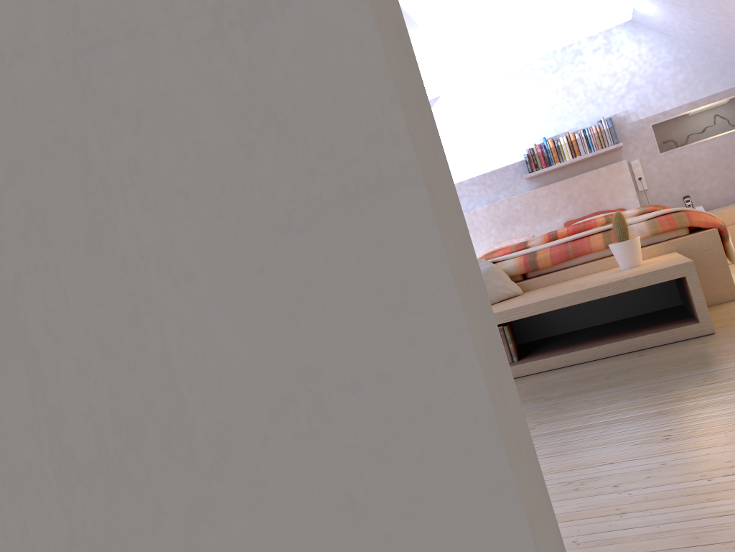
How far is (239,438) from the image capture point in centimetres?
104

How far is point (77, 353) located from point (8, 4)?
0.62 m

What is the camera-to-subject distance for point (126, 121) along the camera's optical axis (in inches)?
41.5

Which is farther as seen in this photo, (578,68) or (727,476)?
(578,68)

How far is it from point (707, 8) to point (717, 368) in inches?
147

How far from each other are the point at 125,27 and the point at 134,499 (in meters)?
0.80

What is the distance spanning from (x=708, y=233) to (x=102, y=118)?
2919mm

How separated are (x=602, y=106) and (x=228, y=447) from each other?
5.82 metres

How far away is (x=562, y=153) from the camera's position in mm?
5962

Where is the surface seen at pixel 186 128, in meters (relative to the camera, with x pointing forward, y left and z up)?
(1.02, 0.29, 0.24)

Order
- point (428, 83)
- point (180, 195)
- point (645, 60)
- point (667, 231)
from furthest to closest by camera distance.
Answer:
1. point (428, 83)
2. point (645, 60)
3. point (667, 231)
4. point (180, 195)

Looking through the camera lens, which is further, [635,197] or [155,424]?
[635,197]

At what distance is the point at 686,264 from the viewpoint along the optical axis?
101 inches

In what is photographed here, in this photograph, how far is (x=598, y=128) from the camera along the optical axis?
230 inches

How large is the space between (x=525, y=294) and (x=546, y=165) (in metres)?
3.10

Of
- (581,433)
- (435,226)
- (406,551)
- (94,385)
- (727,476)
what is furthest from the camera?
(581,433)

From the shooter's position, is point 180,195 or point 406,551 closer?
point 406,551

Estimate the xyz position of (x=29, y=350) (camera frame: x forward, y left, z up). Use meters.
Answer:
(1.17, 0.62, -0.14)

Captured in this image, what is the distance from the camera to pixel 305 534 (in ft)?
3.32

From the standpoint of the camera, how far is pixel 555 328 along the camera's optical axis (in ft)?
10.8

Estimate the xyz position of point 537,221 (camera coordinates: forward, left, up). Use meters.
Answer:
(6.19, -1.66, 0.53)

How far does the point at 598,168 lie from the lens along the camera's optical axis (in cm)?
596

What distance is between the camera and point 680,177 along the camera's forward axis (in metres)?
5.83
